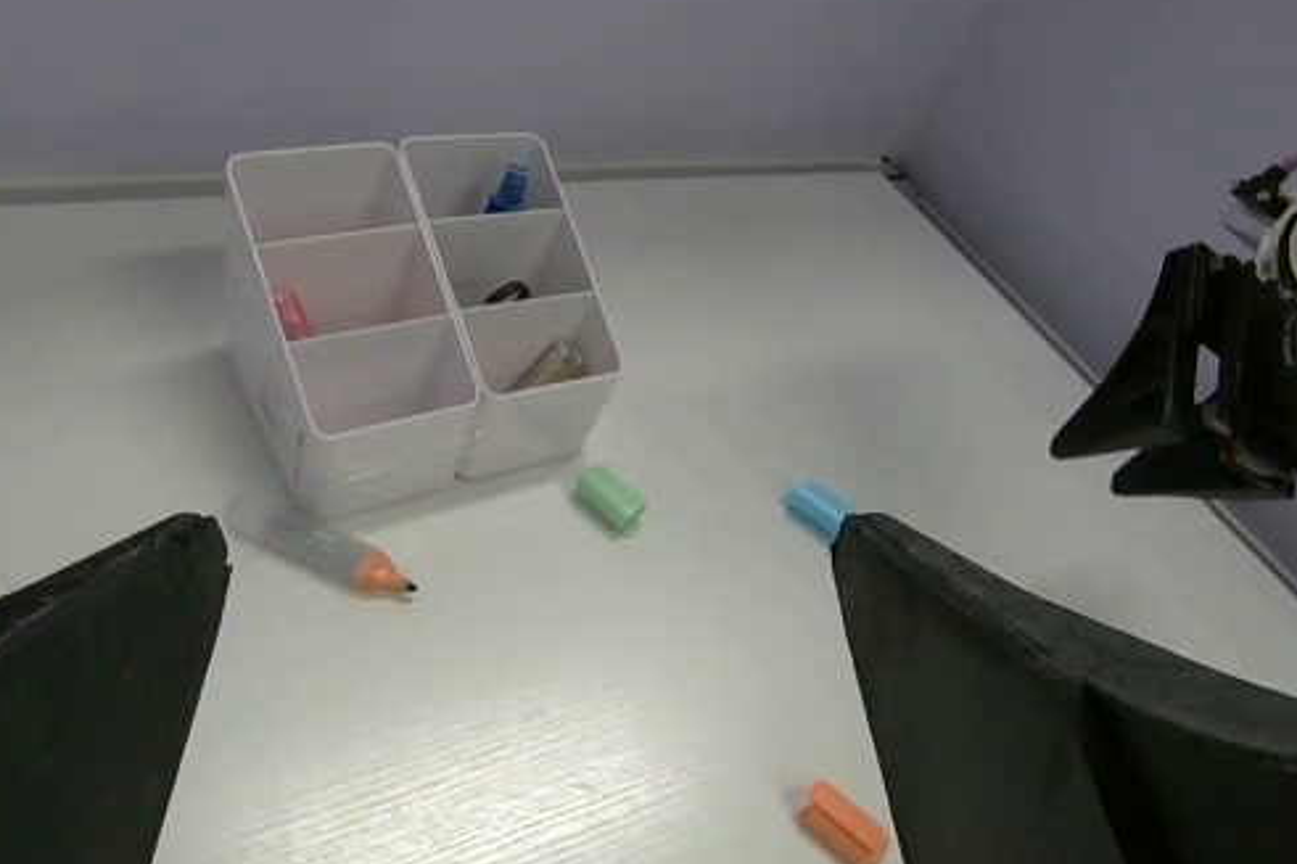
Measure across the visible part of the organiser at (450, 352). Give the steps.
Physical span ≈ 19.1 cm
Edge pixels: (370, 142), (456, 475)
Span in the image = √((456 − 370)² + (475 − 142)²) = 344 px
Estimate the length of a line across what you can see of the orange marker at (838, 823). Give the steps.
Physical span ≈ 4.2 cm
Edge pixels: (809, 800), (881, 858)
Span in the image = √((881 − 809)² + (858 − 800)²) = 92 px
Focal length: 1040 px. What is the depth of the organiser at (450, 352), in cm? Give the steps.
Depth = focal length × physical span ÷ span in the image = 1040 × 19.1 ÷ 344 = 57.7 cm
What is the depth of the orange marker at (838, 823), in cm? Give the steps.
Depth = focal length × physical span ÷ span in the image = 1040 × 4.2 ÷ 92 = 47.5 cm
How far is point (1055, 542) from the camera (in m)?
0.70
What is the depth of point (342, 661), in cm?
49.9
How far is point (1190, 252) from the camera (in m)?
0.52
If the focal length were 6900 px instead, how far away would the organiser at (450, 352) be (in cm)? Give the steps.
Depth = focal length × physical span ÷ span in the image = 6900 × 19.1 ÷ 344 = 383.1 cm
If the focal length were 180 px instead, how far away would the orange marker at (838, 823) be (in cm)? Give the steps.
Depth = focal length × physical span ÷ span in the image = 180 × 4.2 ÷ 92 = 8.2 cm
